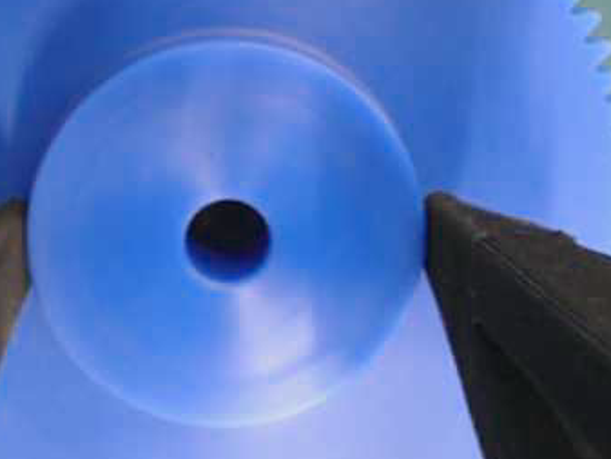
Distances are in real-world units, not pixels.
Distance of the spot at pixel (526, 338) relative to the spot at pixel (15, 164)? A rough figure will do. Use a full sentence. The estimated distance from the spot at pixel (526, 338) to the spot at pixel (15, 164) is 8 centimetres.
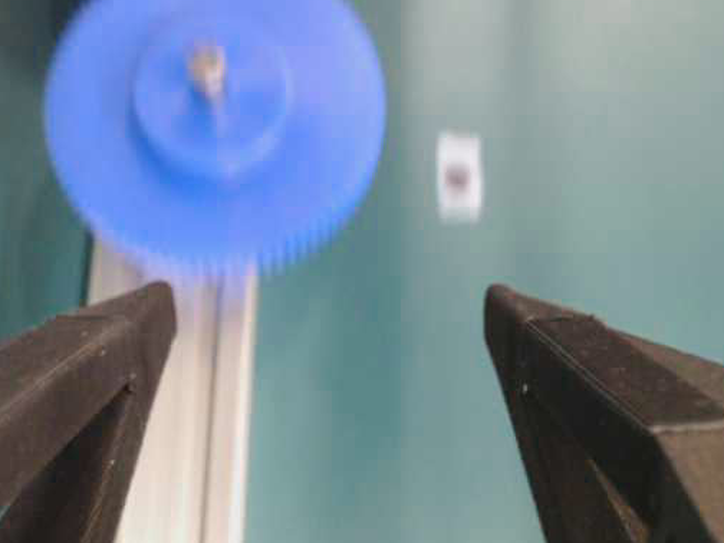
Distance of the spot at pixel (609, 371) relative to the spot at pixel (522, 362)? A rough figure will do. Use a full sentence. The estimated distance from the spot at pixel (609, 371) to the spot at pixel (522, 362) is 3 centimetres.
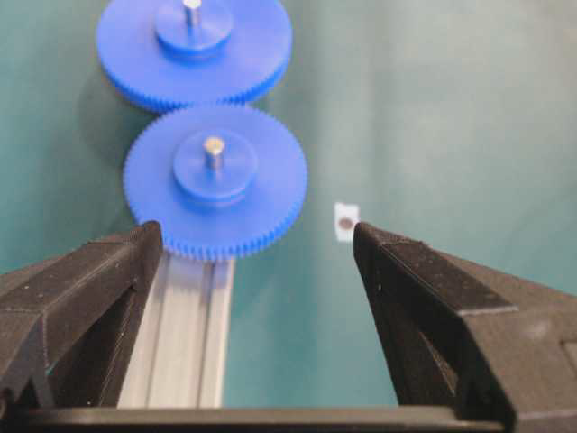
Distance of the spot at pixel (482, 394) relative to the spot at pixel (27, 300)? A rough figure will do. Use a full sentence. The estimated distance from the spot at pixel (482, 394) to the spot at pixel (27, 300) is 8 centimetres.
